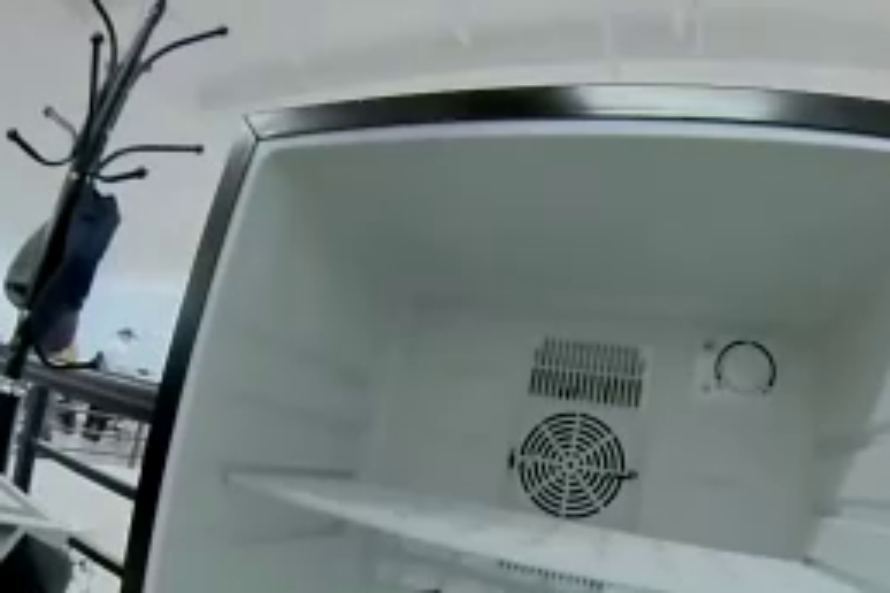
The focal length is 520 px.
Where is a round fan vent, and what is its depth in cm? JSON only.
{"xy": [567, 463], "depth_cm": 41.0}
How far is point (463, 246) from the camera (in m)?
0.41
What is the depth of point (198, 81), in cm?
380.7
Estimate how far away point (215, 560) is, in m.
0.35
